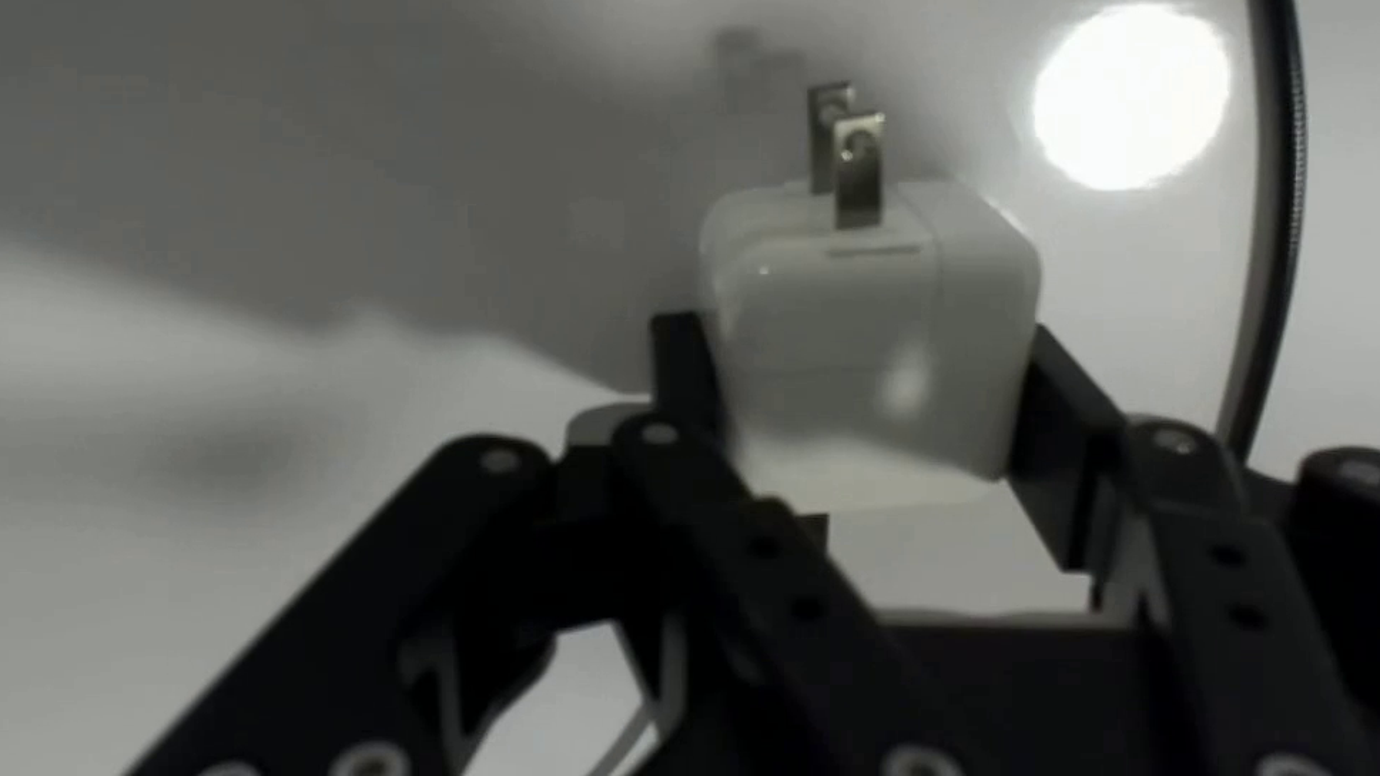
[INFO] width across the white wall charger: 45 mm
